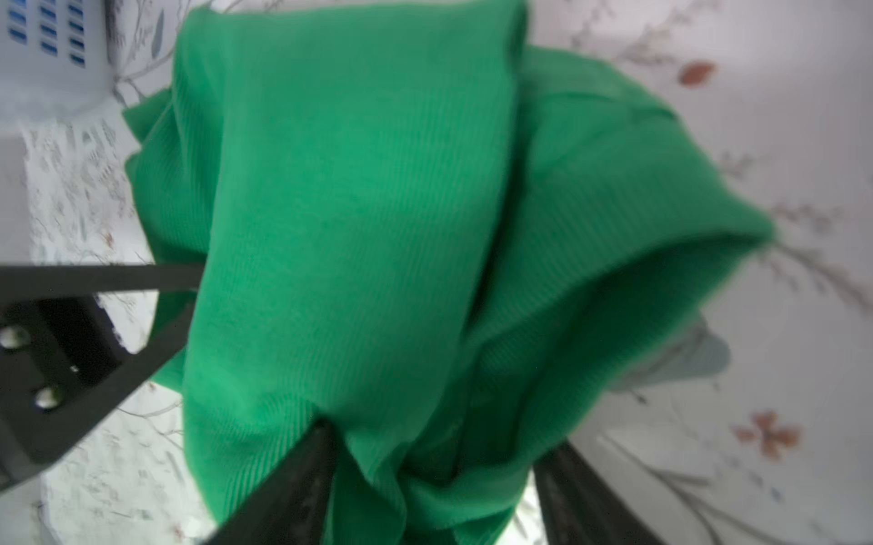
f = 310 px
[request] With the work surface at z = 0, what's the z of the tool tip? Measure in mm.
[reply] 19
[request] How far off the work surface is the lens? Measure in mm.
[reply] 99
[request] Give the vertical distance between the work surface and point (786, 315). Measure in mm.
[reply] 0
